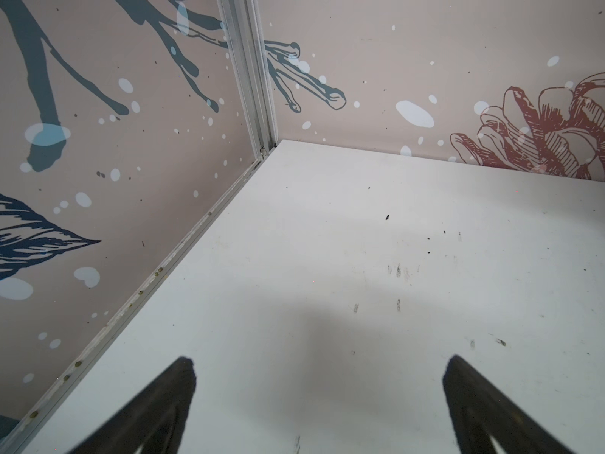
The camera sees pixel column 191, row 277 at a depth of twenty-eight centimetres.
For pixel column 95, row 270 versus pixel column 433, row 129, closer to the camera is pixel column 95, row 270.
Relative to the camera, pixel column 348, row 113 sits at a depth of forty-three centimetres.
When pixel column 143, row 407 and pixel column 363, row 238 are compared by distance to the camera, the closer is pixel column 143, row 407.
